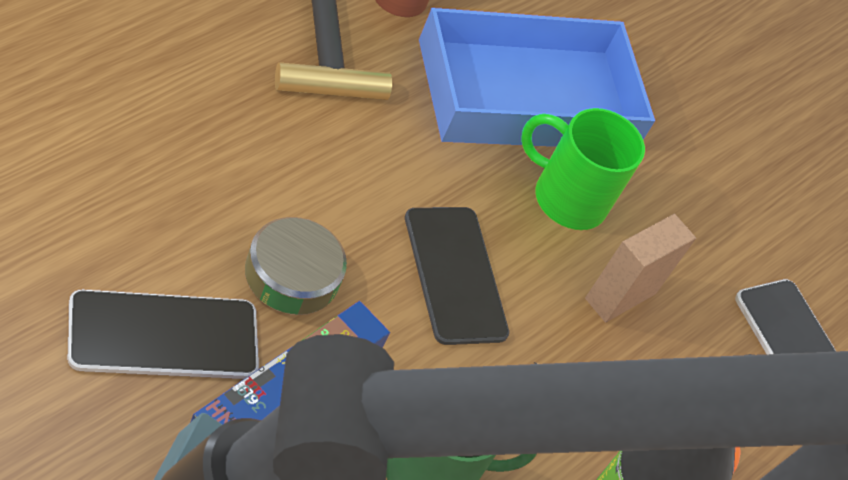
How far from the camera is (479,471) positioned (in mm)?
1203

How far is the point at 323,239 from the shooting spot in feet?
4.362

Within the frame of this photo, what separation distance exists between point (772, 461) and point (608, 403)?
0.741m

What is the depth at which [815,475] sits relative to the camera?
2.353 feet

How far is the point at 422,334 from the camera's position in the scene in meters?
1.344

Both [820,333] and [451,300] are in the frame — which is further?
[820,333]

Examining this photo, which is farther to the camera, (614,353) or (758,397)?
(614,353)

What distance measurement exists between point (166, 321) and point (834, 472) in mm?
693

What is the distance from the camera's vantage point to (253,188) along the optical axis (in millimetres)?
1385

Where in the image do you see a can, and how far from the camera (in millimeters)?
(295, 265), 1305 millimeters

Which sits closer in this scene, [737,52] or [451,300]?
[451,300]

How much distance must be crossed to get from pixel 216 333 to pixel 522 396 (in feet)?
2.062

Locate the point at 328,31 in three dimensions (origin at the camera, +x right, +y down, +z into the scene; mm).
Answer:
(-94, -204, 1490)

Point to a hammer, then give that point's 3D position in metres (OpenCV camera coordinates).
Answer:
(331, 64), at (-0.089, -0.169, 1.466)

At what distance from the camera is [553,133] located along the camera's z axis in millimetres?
1502

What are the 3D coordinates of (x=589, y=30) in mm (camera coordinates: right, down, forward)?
(172, -218, 1582)

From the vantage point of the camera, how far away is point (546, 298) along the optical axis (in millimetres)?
1406

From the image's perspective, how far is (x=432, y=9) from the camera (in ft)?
4.976

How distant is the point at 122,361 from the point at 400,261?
11.01 inches
